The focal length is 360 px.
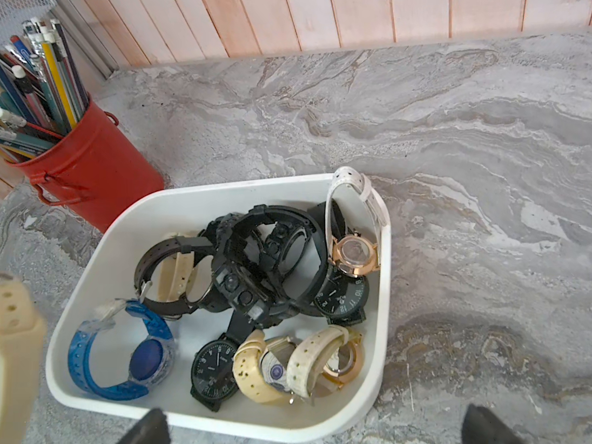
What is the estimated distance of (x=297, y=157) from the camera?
1.307 feet

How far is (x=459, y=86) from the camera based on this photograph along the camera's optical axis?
0.369 m

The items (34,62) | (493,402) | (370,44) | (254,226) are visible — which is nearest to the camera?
(493,402)

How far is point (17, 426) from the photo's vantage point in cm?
15.4

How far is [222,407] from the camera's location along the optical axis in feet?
0.887

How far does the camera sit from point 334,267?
9.74 inches

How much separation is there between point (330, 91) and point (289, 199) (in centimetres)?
20.2

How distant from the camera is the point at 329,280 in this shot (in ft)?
0.813

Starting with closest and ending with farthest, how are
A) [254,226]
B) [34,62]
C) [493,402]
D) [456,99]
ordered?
[493,402], [254,226], [34,62], [456,99]

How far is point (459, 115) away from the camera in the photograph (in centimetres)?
34.8

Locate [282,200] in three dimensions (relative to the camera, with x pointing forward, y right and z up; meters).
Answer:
(0.300, -0.011, 0.017)

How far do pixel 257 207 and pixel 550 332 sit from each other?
0.707 feet

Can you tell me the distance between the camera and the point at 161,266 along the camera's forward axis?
295mm

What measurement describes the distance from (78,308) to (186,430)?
12.2cm

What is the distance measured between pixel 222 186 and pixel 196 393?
0.501ft

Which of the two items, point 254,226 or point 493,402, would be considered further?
point 254,226

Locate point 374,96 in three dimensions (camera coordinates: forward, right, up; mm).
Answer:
(409, 90, 134)

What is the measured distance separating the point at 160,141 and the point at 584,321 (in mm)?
500

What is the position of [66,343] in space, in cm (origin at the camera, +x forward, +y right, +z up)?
(28.7, -17.2, -8.6)

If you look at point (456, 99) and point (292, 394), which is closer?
point (292, 394)

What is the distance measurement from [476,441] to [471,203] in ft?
0.786

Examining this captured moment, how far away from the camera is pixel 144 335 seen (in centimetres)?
31.9
